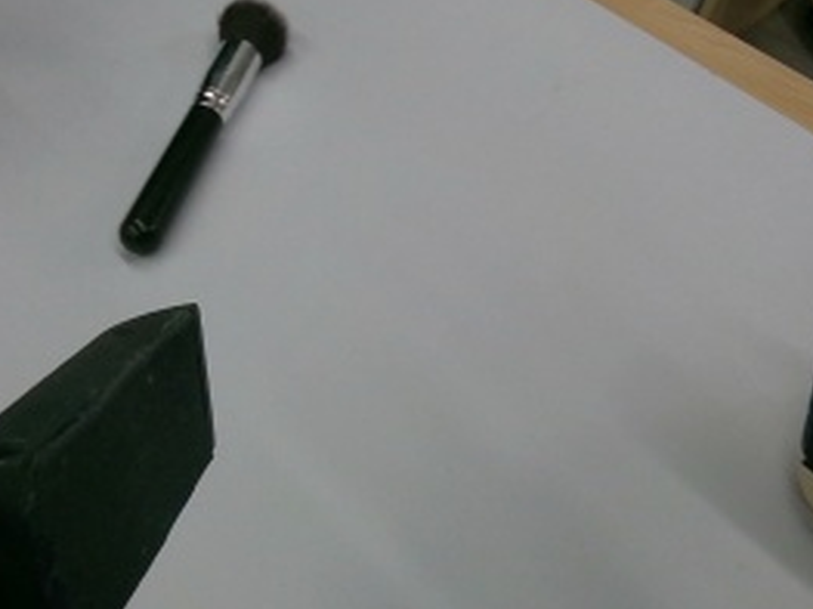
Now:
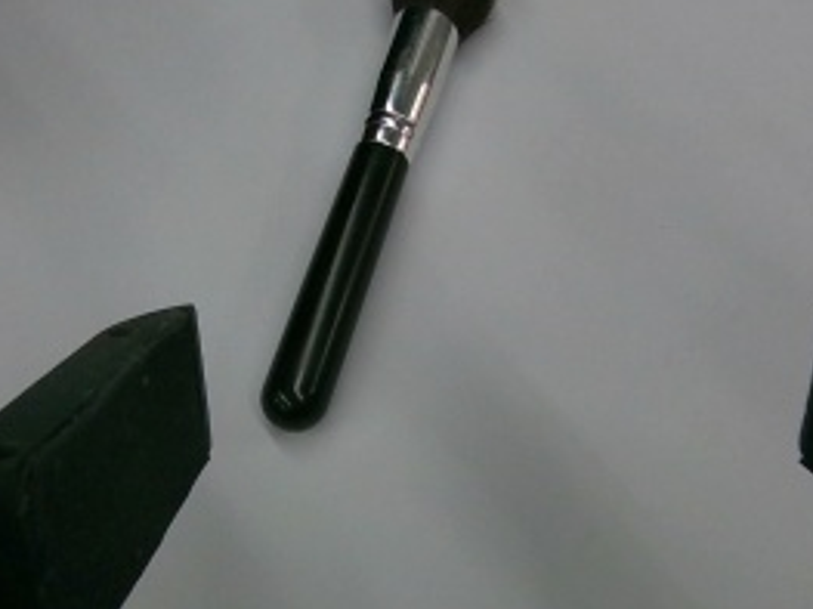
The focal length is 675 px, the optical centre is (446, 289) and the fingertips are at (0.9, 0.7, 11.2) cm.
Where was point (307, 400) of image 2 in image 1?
[150, 230]
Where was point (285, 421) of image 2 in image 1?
[134, 242]
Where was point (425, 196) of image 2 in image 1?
[237, 144]
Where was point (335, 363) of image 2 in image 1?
[170, 212]
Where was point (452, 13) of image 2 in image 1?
[257, 44]
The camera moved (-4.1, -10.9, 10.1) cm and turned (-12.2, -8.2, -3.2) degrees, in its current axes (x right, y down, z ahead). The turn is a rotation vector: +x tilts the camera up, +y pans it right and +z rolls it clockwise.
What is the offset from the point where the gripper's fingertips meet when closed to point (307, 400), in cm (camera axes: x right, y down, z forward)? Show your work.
Same point in image 1: (150, 230)
Lens distortion: small
Corrected for the turn = (150, 230) rotated by (12.2, 8.2, 3.2) degrees = (257, 73)
Parallax in y = 73 - 400 = -327 px
Pixels from centre = 73 - 289 = -216 px
Depth = (focal length * move down - pixels from centre * move ahead) / parallax = (675 * (-10.9) - (-216) * 10.1) / (-327) = (-7357.5 - (-2181.6)) / (-327) = -5175.9 / (-327) = 15.8 cm
Right of the camera = (x - centre x) * depth / focal length = (307 - 446) * 15.8 / 675 = -3.3 cm
Down from the camera = (y - centre y) * depth / focal length = (400 - 289) * 15.8 / 675 = 2.6 cm
Offset = (right, down, depth) - fingertips = (-3.3, 2.6, 15.8) - (0.9, 0.7, 11.2) = (-4.2, 1.9, 4.6) cm
Between the fingers? no
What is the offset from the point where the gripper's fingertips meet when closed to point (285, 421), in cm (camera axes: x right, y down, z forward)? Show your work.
Same point in image 1: (134, 242)
Lens distortion: small
Corrected for the turn = (134, 242) rotated by (12.2, 8.2, 3.2) degrees = (242, 85)
Parallax in y = 85 - 421 = -336 px
Pixels from centre = 85 - 289 = -204 px
Depth = (focal length * move down - pixels from centre * move ahead) / parallax = (675 * (-10.9) - (-204) * 10.1) / (-336) = (-7357.5 - (-2060.4)) / (-336) = -5297.1 / (-336) = 15.8 cm
Right of the camera = (x - centre x) * depth / focal length = (285 - 446) * 15.8 / 675 = -3.8 cm
Down from the camera = (y - centre y) * depth / focal length = (421 - 289) * 15.8 / 675 = 3.1 cm
Offset = (right, down, depth) - fingertips = (-3.8, 3.1, 15.8) - (0.9, 0.7, 11.2) = (-4.7, 2.4, 4.6) cm
Between the fingers? no
